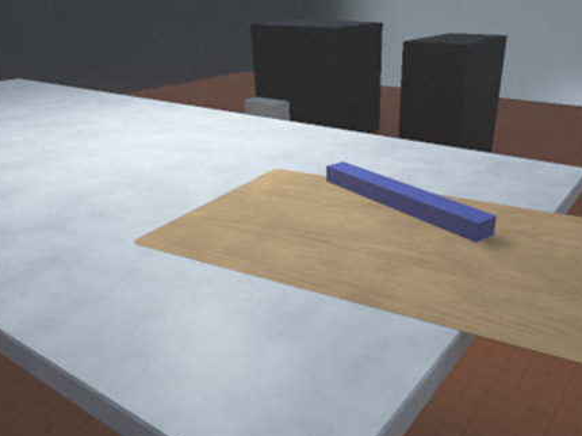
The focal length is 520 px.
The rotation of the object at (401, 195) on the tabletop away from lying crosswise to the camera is 55 deg.
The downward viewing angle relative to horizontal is 23 deg.
